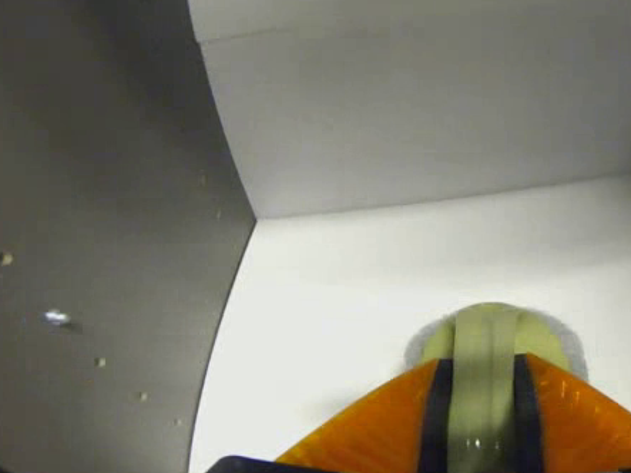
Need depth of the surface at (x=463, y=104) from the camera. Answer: about 291 mm
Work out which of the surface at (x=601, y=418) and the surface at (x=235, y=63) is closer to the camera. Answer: the surface at (x=601, y=418)
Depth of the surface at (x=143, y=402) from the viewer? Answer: about 199 mm
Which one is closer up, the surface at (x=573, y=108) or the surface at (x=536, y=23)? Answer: the surface at (x=536, y=23)
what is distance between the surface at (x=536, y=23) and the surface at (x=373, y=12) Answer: about 110 mm
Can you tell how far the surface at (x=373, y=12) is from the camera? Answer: about 255 mm
